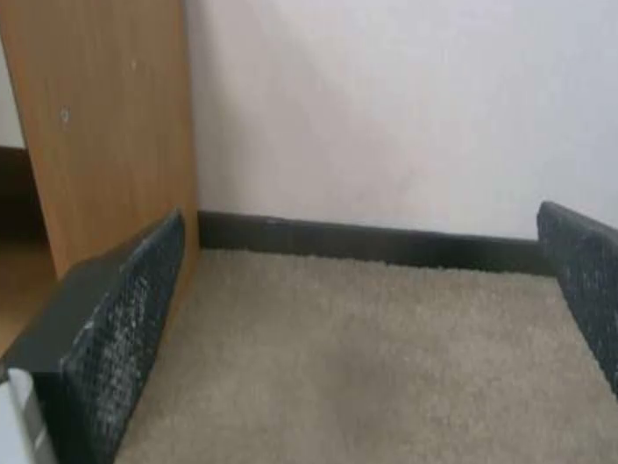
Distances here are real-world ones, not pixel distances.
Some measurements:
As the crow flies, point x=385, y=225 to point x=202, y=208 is 31.3 centimetres.
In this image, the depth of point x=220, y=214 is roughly 73.2 centimetres.
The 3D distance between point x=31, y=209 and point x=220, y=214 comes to 28.8 centimetres.
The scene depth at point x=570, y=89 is 61.6 centimetres.
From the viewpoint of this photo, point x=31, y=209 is 67.4 centimetres away.
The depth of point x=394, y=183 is 69.4 centimetres.
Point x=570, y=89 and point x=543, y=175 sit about 11.0 centimetres from each other.
